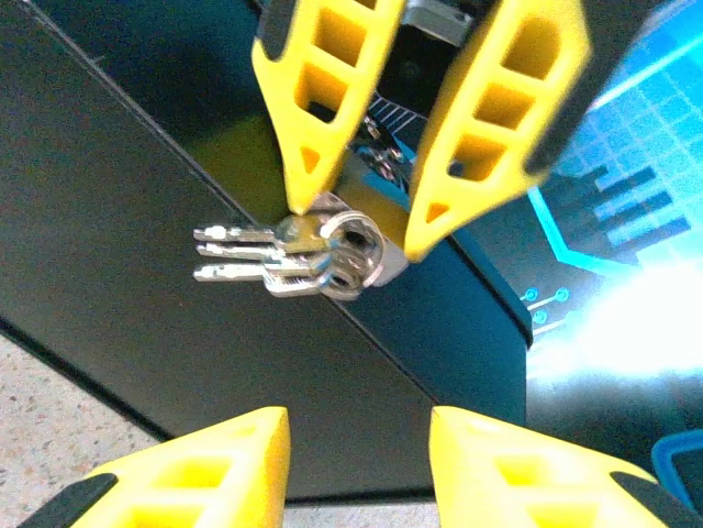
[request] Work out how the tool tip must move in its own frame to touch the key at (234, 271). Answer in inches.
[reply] Left 1.2 inches, then up 1.0 inches, then forward 0.9 inches.
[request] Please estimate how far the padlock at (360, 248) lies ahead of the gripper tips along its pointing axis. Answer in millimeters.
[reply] 27 millimeters.
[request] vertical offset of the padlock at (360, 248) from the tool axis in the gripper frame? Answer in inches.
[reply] Up 1.2 inches.
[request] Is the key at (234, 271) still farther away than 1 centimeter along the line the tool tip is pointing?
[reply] Yes.
